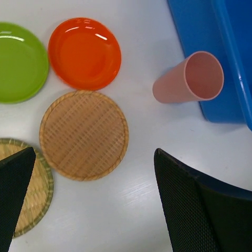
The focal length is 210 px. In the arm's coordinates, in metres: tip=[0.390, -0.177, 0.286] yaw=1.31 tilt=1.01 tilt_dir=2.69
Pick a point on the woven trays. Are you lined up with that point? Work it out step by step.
Woven trays: pixel (84, 135)
Where the gripper would land if lowered vertically: (59, 148)
Offset right in the image ≈ 0.048 m
Offset up in the image ≈ 0.026 m
Image right, in the arm's axes = (cos(yaw), sin(yaw)) = (cos(1.31), sin(1.31)) = (0.258, 0.966)
Image up, in the arm's axes = (-sin(yaw), cos(yaw)) = (-0.966, 0.258)
Move = offset right · image right + offset up · image up = 0.048 · (0.258, 0.966) + 0.026 · (-0.966, 0.258) = (-0.013, 0.053) m
Target = tip + move = (0.390, -0.177) + (-0.013, 0.053) = (0.377, -0.124) m
Length of the move = √((-0.013)² + 0.053²) = 0.055 m
Lined up (within 0.02 m)? 0.055 ≥ 0.02, so no
